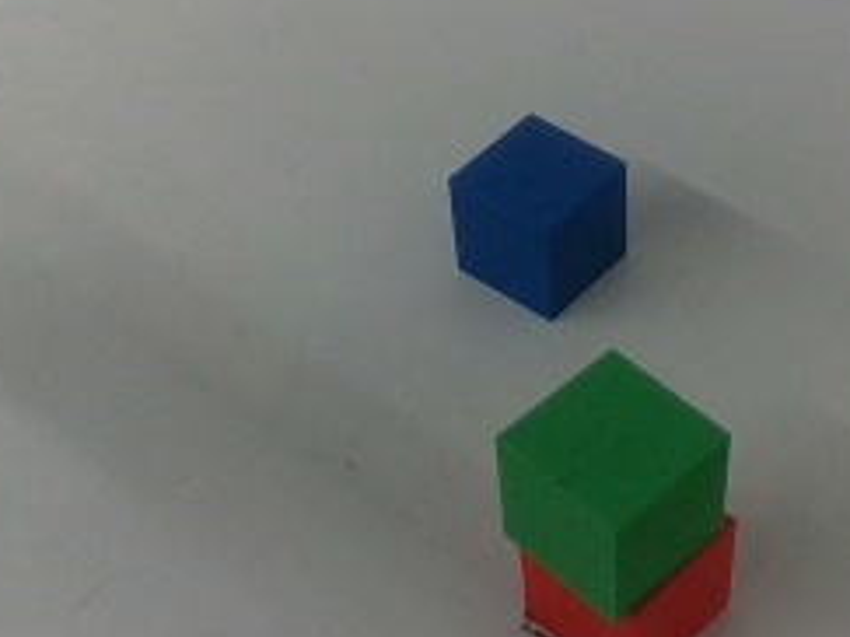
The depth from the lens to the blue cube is 593 mm.
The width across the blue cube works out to 70 mm.
